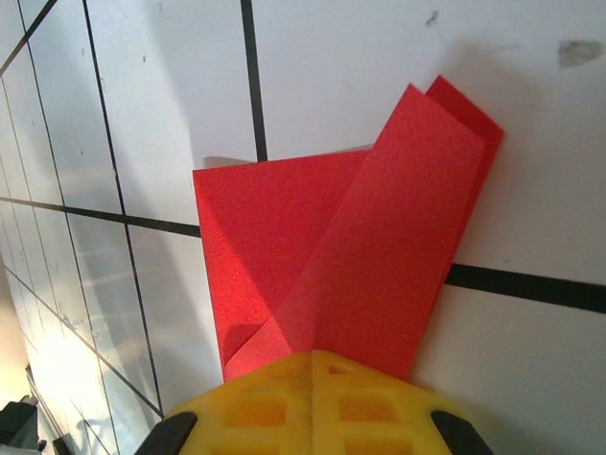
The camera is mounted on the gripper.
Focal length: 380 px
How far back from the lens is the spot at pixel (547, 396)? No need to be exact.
2 inches

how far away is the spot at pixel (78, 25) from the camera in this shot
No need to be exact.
6 inches

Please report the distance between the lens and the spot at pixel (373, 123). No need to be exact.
3 inches

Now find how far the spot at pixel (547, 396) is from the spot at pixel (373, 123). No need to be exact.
2 inches

